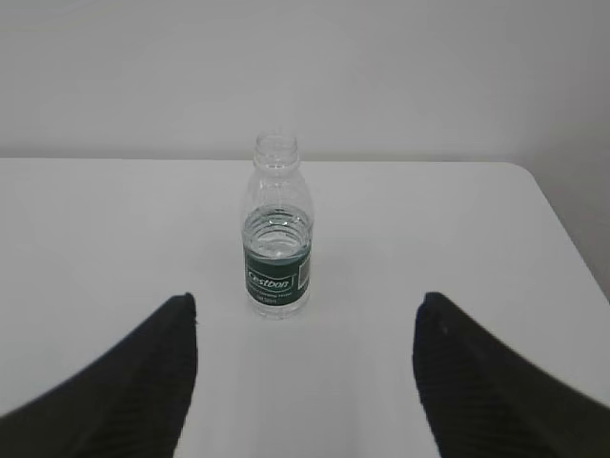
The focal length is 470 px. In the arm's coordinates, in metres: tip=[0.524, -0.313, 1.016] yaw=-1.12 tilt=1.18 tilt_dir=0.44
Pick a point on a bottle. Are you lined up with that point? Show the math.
Bottle: pixel (277, 239)
Spot straight below the gripper: below the image
Error right in the image ≈ -0.009 m
Error up in the image ≈ 0.173 m
Image right, in the arm's axes = (cos(yaw), sin(yaw)) = (cos(-1.12), sin(-1.12)) = (0.436, -0.900)
Image up, in the arm's axes = (-sin(yaw), cos(yaw)) = (0.900, 0.436)
Move = error right × image right + error up × image up = -0.009 × (0.436, -0.900) + 0.173 × (0.900, 0.436) = (0.152, 0.084) m
Target = tip + move = (0.524, -0.313) + (0.152, 0.084) = (0.676, -0.229) m
Length of the move = √(0.152² + 0.084²) = 0.174 m
Lined up (within 0.02 m)? 0.174 ≥ 0.02, so no
